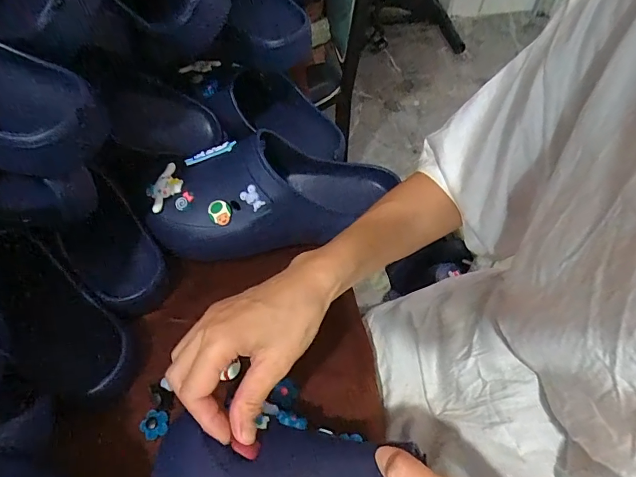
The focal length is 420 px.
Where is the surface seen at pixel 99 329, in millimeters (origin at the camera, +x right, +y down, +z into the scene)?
(-227, 94, 418)

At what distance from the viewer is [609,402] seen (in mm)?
265

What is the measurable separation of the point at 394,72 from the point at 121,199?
1.52 meters

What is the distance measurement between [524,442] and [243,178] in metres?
0.35

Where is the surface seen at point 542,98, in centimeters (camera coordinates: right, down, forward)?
(14.9, -9.4, 29.4)

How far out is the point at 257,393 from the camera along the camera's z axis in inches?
10.96

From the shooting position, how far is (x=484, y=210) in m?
0.39

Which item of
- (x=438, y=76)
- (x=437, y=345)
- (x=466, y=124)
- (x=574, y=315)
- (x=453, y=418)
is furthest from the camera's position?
(x=438, y=76)

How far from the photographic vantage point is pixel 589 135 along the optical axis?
0.863 ft

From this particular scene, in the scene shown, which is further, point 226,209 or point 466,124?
point 226,209

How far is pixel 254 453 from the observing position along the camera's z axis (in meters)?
0.27

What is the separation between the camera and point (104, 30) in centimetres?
47.3

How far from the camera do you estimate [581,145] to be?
26.9 centimetres

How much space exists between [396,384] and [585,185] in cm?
29.1

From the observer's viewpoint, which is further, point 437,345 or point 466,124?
point 437,345

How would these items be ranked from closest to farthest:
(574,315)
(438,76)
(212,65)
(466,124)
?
1. (574,315)
2. (466,124)
3. (212,65)
4. (438,76)

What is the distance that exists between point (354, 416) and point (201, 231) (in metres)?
0.24

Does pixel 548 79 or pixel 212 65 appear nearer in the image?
pixel 548 79

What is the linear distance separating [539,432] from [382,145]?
129.4cm

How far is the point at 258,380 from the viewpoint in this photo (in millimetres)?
280

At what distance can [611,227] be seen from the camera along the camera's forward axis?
0.810 feet

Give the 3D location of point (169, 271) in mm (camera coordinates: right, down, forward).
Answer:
(-166, 37, 455)

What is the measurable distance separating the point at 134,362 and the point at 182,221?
15.6 cm
